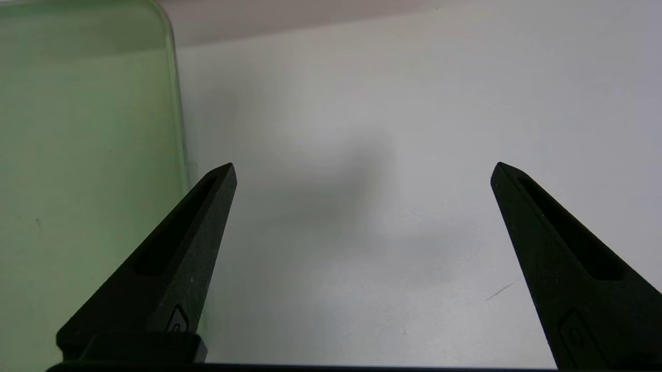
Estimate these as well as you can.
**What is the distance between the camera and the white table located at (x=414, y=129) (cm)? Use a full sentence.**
The white table located at (x=414, y=129) appears at a camera distance of 24.0 centimeters.

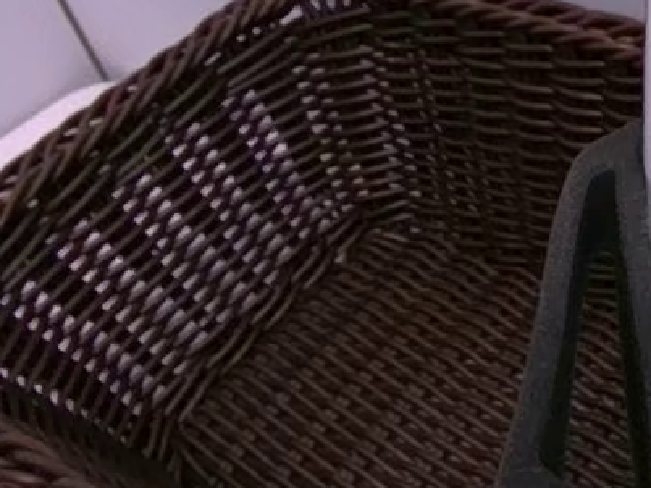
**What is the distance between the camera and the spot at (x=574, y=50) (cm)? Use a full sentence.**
The spot at (x=574, y=50) appears at a camera distance of 30.7 centimeters.

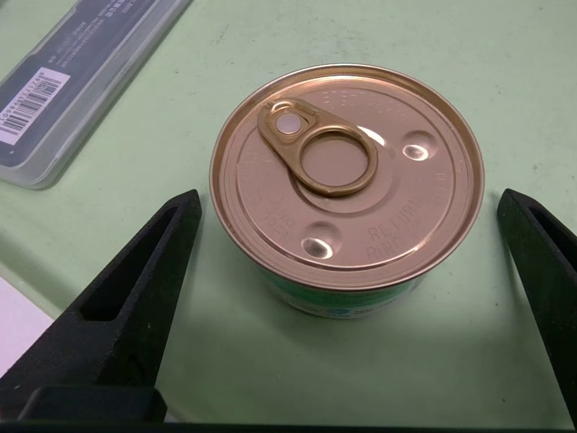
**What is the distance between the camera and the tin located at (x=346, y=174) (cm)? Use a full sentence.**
The tin located at (x=346, y=174) appears at a camera distance of 9.6 centimeters.

